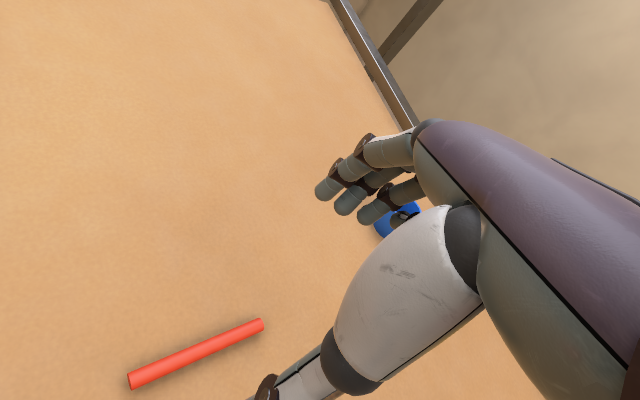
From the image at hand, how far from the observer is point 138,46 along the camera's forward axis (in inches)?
20.32

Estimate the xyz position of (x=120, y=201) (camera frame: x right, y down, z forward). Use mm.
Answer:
(-232, 2, 393)

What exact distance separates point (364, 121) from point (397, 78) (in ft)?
5.588

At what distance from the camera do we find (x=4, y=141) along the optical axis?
1.182 feet

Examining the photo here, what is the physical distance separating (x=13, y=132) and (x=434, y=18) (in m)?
2.181

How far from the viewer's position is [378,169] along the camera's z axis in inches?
7.18

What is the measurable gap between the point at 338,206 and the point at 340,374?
0.133m

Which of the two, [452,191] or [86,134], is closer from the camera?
[452,191]

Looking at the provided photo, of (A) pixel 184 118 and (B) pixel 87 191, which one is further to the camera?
(A) pixel 184 118

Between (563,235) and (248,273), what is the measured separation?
15.96 inches

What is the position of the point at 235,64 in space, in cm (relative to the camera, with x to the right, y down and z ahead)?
(-15.3, -24.5, 61.2)

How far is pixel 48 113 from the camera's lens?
398 mm

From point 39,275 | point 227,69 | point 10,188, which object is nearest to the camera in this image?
point 39,275

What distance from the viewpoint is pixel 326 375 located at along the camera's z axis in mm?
105

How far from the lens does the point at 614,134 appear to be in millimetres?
1455

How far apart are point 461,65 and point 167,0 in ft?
5.761

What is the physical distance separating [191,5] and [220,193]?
0.399 meters

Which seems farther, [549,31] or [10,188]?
[549,31]

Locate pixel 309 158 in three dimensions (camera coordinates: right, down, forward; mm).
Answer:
(-18, -73, 595)

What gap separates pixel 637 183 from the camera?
1417 mm

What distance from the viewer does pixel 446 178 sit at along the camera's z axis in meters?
0.094

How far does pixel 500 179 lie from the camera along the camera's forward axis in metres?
0.079

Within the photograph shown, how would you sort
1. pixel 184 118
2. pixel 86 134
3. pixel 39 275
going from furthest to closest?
pixel 184 118, pixel 86 134, pixel 39 275
